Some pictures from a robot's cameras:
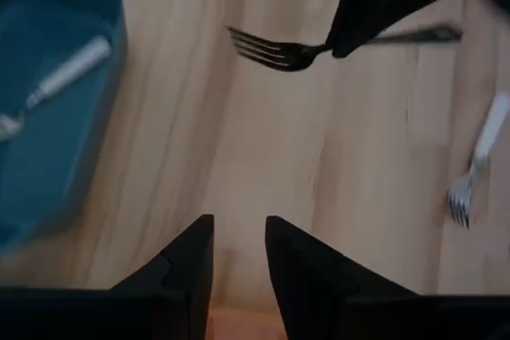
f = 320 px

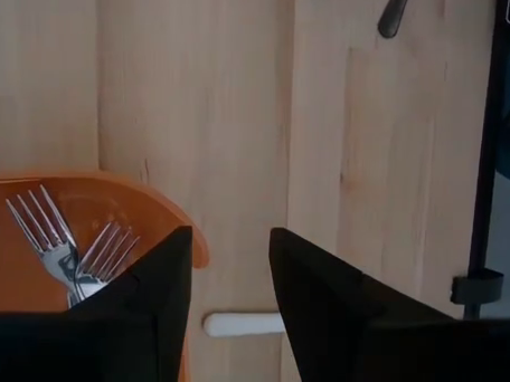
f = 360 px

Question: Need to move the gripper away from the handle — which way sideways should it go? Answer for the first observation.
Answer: Left.

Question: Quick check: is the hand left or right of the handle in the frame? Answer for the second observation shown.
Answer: Left.

